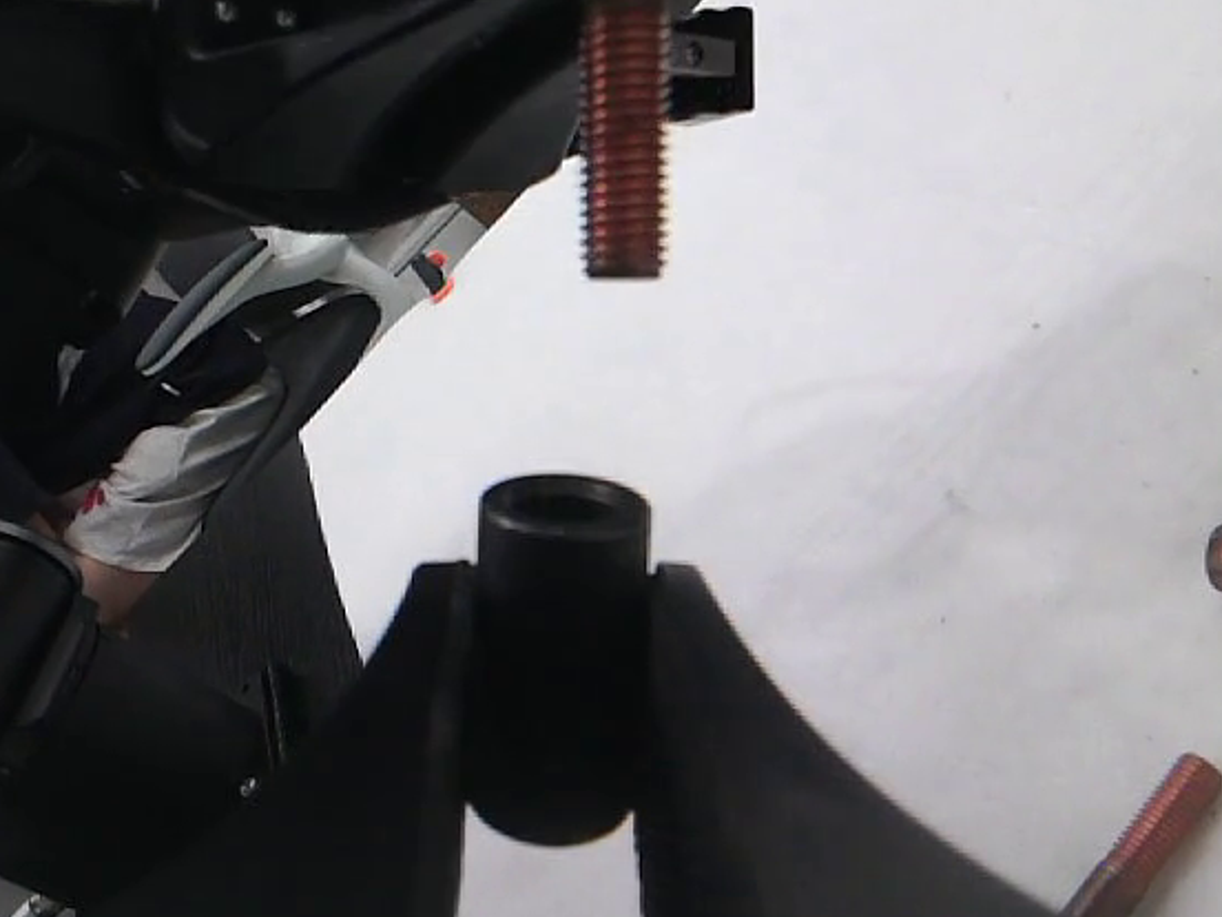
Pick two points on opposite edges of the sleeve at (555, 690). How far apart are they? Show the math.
True size ≈ 3.9 cm
Endpoints: (551, 845), (562, 475)
Apparent size = sqrt((562 - 551)^2 + (845 - 475)^2) = 370 px
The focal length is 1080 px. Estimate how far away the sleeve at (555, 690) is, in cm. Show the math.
Depth = focal length * true size / apparent size = 1080 * 3.9 / 370 = 11.4 cm
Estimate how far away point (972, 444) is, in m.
0.319
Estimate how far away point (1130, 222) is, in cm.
33.2
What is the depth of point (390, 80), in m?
0.122
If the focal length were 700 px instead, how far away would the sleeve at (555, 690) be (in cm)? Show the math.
Depth = focal length * true size / apparent size = 700 * 3.9 / 370 = 7.4 cm
